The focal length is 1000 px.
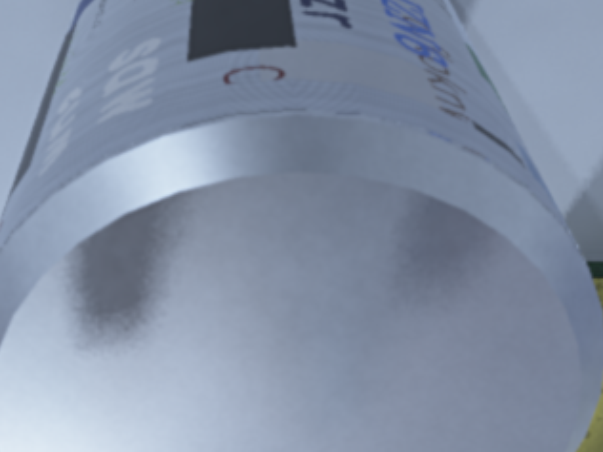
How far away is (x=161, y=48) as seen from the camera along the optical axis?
0.12m

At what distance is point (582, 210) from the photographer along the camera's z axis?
0.23 metres

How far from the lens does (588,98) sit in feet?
0.71

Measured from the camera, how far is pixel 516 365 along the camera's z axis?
109 mm

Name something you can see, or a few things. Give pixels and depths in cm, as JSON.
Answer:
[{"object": "can", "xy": [275, 267], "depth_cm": 10.0}]

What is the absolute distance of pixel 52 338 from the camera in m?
0.10

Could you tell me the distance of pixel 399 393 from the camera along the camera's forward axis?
111mm

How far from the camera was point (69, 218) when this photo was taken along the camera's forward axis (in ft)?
0.32

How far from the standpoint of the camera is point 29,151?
0.12 meters
